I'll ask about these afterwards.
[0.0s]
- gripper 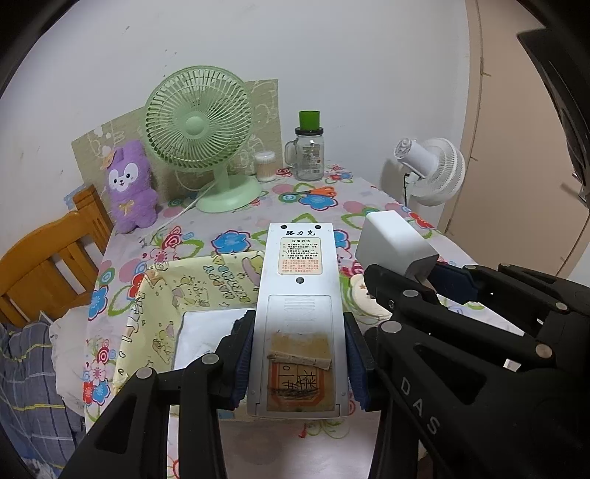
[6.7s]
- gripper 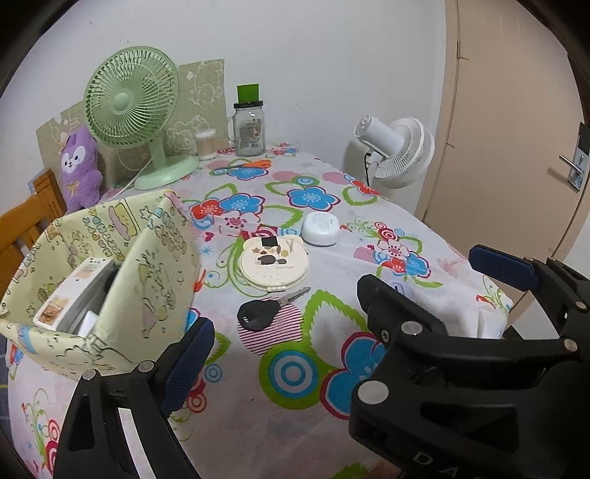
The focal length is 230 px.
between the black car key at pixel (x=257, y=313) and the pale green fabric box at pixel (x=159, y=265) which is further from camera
The black car key.
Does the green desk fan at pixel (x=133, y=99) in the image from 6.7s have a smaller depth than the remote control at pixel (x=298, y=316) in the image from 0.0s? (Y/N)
N.
